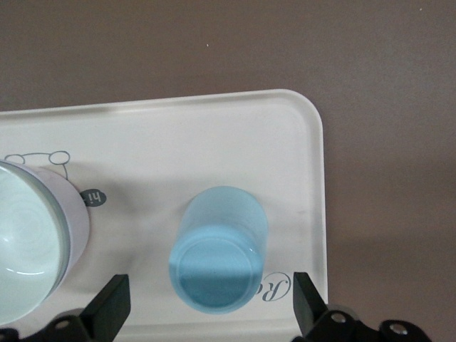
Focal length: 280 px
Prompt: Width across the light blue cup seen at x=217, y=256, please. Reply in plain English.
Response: 5.2 centimeters wide.

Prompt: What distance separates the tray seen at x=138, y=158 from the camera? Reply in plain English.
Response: 23.7 centimeters or so.

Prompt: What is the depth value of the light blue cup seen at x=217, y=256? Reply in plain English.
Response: 15.5 centimeters, roughly.

